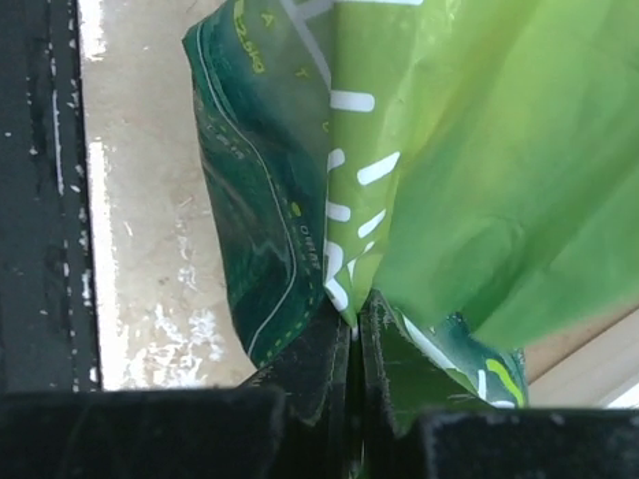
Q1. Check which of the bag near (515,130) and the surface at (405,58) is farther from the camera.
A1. the bag near (515,130)

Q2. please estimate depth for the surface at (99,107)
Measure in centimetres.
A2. ~26.5 cm

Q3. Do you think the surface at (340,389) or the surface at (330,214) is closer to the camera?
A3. the surface at (340,389)

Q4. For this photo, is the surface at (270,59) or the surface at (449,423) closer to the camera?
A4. the surface at (449,423)

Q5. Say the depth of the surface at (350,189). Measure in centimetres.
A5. ~10.5 cm

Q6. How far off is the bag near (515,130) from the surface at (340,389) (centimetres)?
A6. ~9.8 cm

